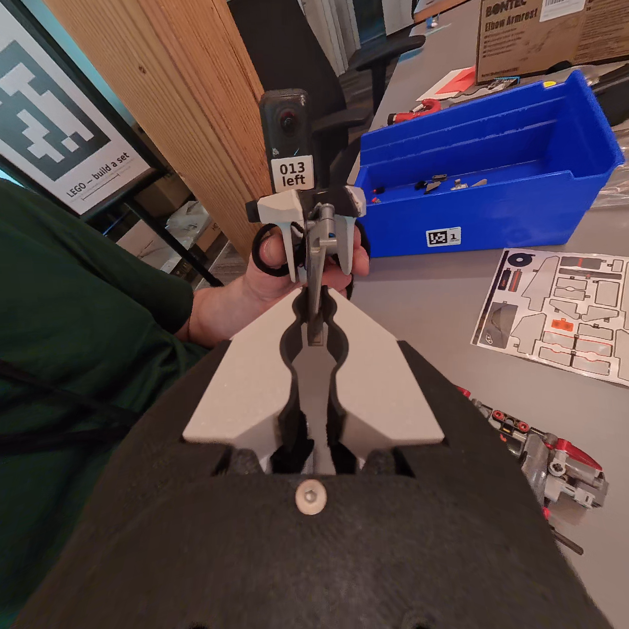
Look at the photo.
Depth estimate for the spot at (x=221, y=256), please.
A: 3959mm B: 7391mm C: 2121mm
C
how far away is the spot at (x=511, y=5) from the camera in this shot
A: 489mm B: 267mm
A
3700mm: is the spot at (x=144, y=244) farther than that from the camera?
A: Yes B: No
B
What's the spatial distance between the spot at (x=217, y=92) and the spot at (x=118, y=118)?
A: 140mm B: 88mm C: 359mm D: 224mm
D
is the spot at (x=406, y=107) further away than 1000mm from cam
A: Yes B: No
B
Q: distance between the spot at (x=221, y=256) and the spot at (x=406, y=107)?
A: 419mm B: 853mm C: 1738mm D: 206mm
C
